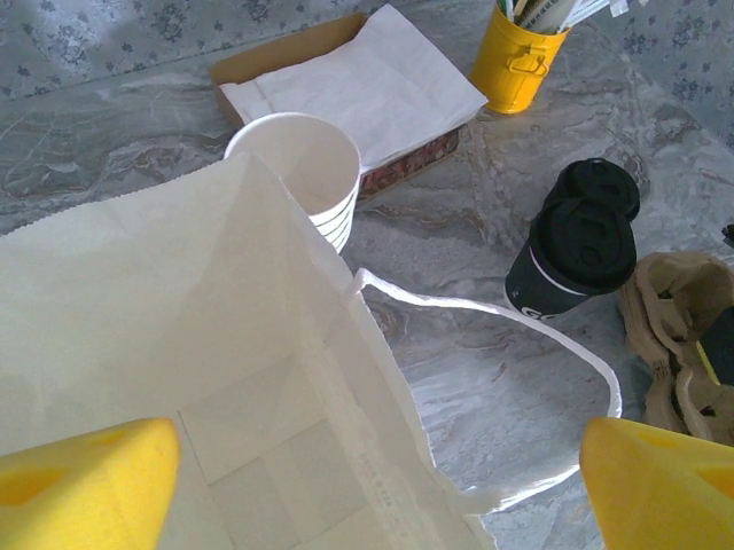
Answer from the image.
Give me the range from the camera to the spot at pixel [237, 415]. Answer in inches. 15.2 inches.
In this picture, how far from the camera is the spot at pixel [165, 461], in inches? 3.5 inches.
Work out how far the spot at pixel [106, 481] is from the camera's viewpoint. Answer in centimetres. 7.1 centimetres.
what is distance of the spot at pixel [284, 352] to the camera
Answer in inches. 15.7 inches.
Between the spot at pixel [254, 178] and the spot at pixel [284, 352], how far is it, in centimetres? 24.2 centimetres.
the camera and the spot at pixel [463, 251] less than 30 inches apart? Yes.
